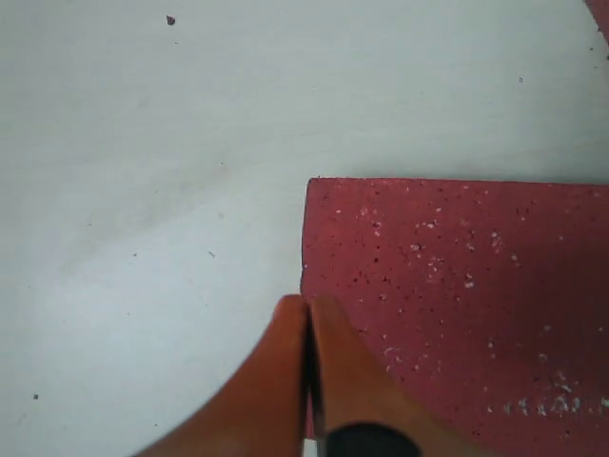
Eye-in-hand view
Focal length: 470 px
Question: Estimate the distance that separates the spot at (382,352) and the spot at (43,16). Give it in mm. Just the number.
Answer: 286

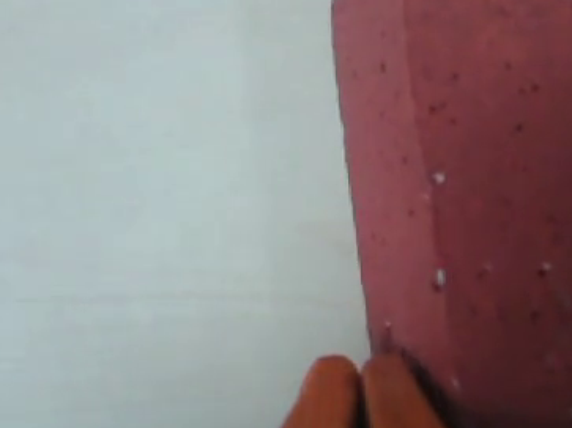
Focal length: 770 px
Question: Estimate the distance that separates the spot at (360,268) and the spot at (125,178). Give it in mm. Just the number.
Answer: 46

